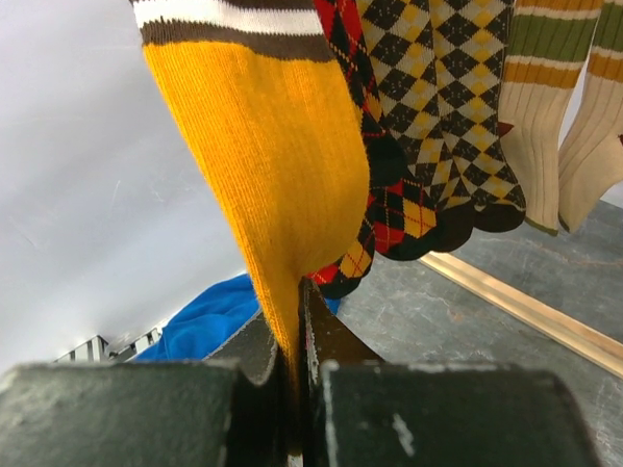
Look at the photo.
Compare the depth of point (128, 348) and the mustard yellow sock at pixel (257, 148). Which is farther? Point (128, 348) is further away.
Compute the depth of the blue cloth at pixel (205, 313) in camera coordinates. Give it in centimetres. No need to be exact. 59 centimetres from the camera.
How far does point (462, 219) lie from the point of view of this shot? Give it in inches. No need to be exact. Looks like 18 inches.
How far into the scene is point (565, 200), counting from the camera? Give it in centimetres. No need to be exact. It's 42 centimetres away.
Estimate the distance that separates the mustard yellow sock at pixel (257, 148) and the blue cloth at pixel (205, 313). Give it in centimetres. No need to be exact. About 53 centimetres apart.
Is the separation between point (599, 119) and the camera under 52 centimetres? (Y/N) Y
